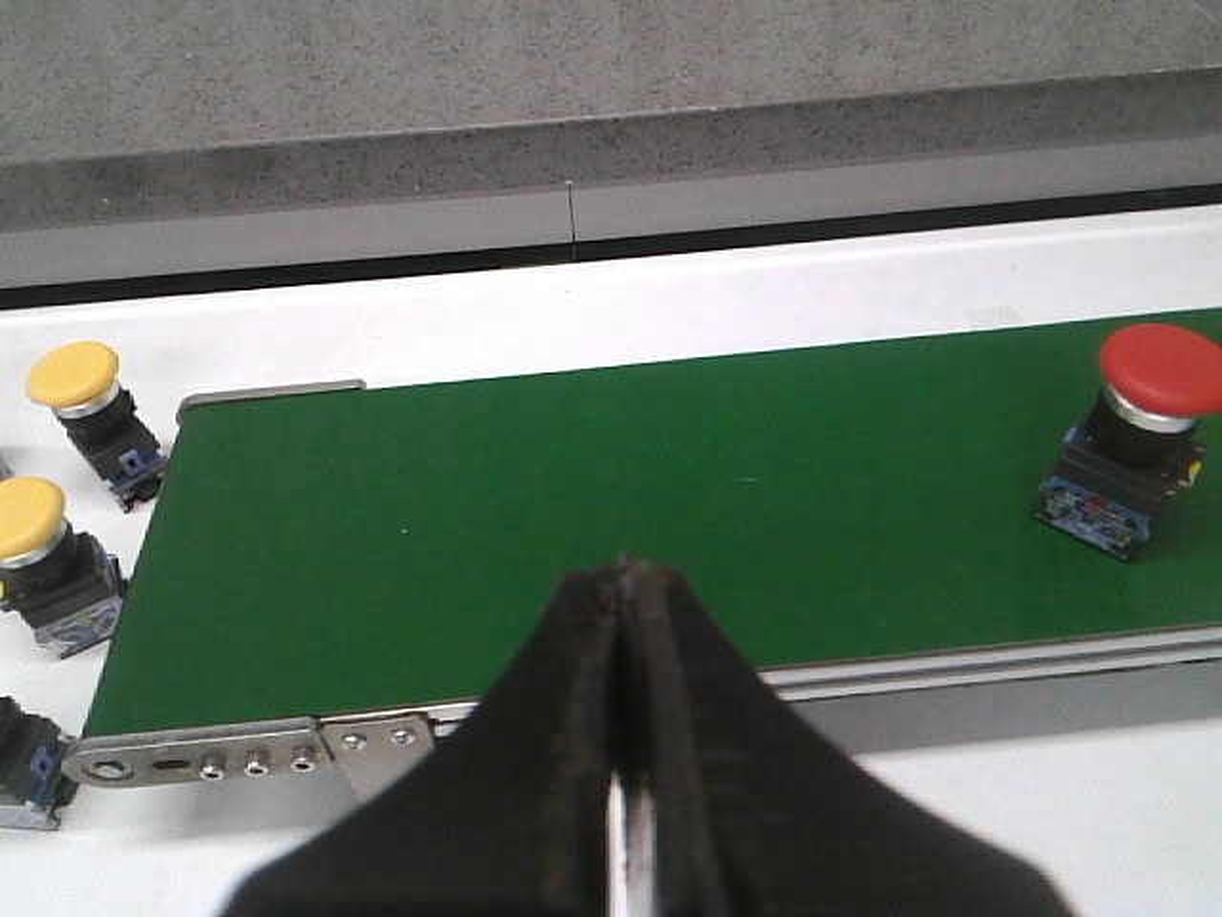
Question: From the camera's view, is it untrue that the yellow button at 73,373 is not to the right of the red button at 1165,367?
Answer: no

Question: In a horizontally flipped copy of this photo, is the red button at 1165,367 to the right or left of the yellow button at 73,373?
Answer: left

